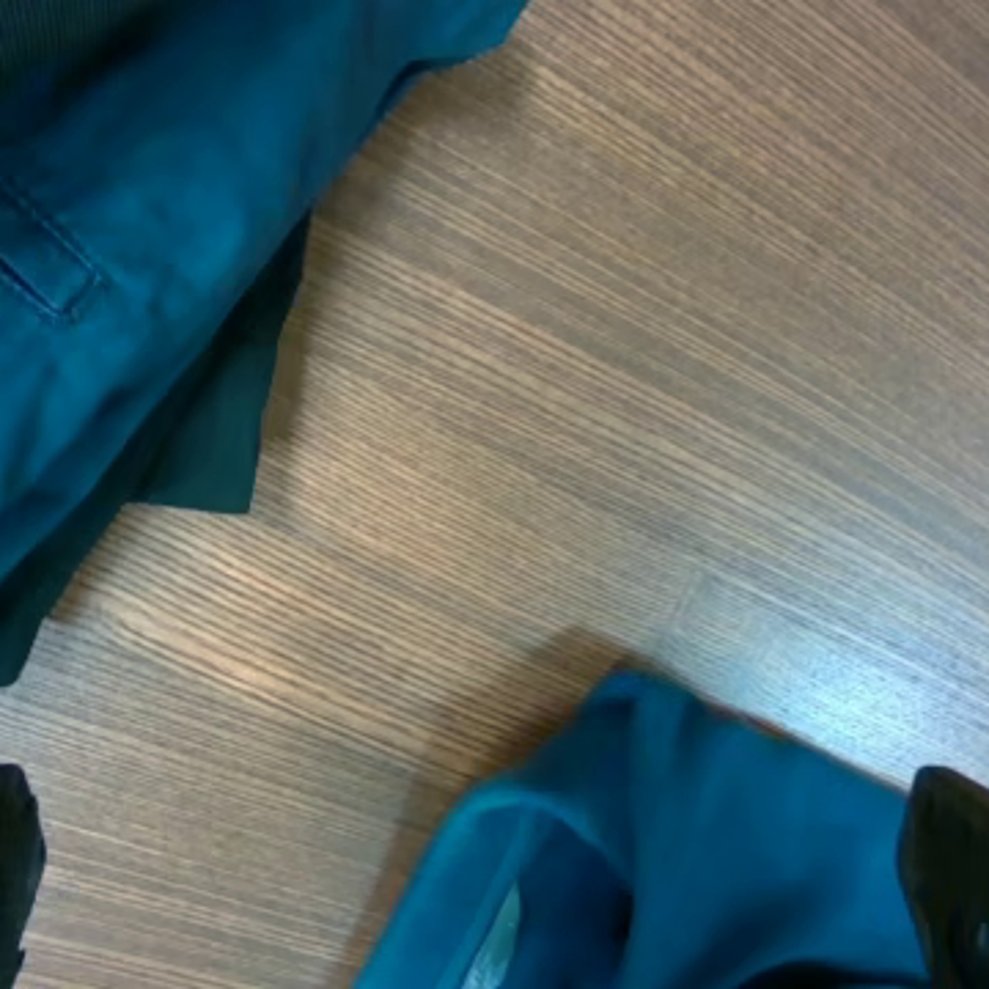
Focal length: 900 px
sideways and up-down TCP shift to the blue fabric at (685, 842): 6.6cm to the right, 15.0cm down
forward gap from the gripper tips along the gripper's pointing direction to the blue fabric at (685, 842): 13.4cm
